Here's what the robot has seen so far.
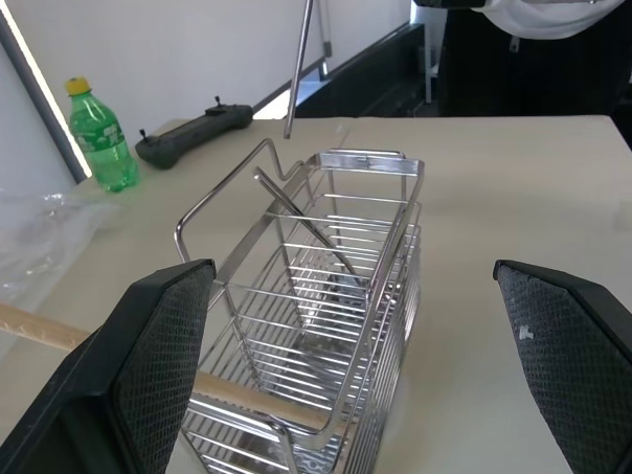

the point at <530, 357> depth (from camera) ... 87 mm.
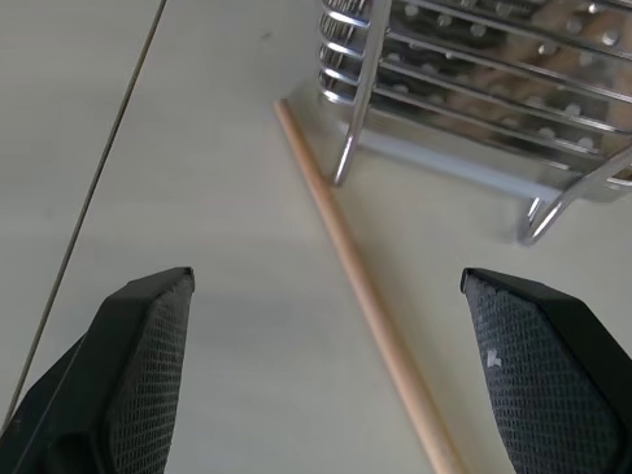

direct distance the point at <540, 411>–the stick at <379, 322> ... 73 mm.
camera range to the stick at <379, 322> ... 149 mm.
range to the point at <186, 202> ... 162 mm.
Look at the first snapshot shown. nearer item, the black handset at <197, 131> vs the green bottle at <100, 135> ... The green bottle.
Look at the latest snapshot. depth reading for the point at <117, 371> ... 63 mm.
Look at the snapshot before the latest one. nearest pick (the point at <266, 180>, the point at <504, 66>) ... The point at <266, 180>.
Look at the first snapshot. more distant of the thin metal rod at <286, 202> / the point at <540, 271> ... The thin metal rod at <286, 202>.
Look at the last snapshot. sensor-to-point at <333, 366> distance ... 146 mm.
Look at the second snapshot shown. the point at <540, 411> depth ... 77 mm.
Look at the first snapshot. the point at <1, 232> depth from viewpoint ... 532 mm.
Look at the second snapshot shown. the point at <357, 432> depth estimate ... 142 mm.
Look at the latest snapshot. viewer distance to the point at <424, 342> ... 150 mm.
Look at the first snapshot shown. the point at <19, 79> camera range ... 819 mm.
